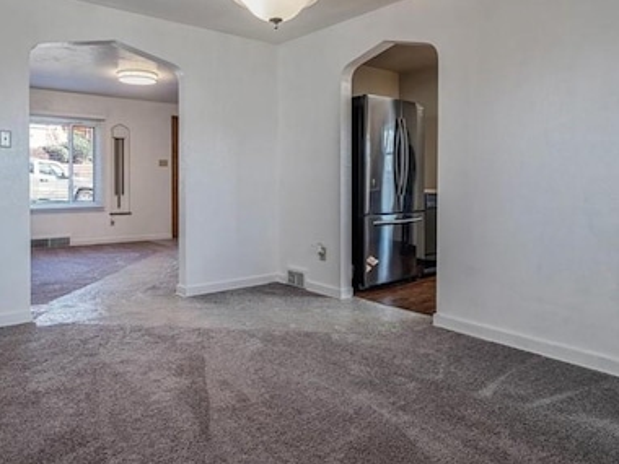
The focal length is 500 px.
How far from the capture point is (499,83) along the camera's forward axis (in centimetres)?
332

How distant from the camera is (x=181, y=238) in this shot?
451 centimetres

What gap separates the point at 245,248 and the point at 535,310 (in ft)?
8.58

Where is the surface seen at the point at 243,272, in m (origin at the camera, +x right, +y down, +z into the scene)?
(-0.66, 0.39, 4.90)

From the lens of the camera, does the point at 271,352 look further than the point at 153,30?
No

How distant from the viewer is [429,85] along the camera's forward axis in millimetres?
6629

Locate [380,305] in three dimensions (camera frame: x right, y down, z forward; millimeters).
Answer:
(583, 605, 4344)

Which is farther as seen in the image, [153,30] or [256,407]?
[153,30]

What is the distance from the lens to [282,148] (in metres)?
5.02

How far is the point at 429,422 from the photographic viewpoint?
2313 millimetres

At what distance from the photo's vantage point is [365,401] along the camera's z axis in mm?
2498

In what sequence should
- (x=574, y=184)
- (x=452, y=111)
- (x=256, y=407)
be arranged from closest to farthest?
(x=256, y=407), (x=574, y=184), (x=452, y=111)

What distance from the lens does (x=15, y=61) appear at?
3385 millimetres

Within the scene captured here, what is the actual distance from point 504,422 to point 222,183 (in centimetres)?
315

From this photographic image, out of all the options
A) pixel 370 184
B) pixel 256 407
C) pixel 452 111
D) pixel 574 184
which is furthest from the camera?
pixel 370 184

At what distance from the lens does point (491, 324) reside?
3.50 m

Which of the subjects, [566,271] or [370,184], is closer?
[566,271]

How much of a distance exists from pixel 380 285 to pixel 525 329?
70.1 inches

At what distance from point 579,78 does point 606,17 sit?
35 cm

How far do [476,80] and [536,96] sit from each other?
0.44 metres

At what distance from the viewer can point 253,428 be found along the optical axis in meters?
2.20

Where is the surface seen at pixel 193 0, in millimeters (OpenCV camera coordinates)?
(-905, -1793, 3674)

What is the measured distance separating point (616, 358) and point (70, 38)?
4191 millimetres
